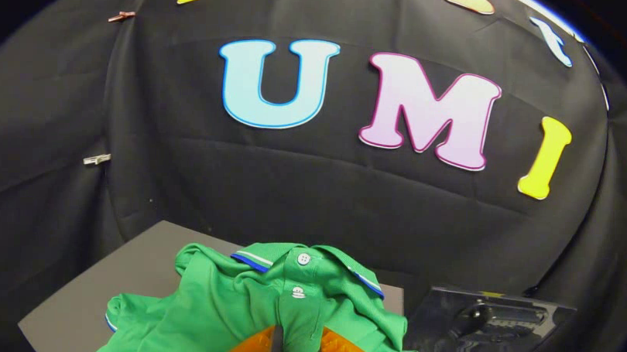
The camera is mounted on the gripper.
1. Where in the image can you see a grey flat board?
<107, 285>
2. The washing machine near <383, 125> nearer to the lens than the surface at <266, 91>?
I can't tell, because I don't see any washing machine.
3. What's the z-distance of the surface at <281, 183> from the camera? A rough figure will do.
About 767 mm from the camera.
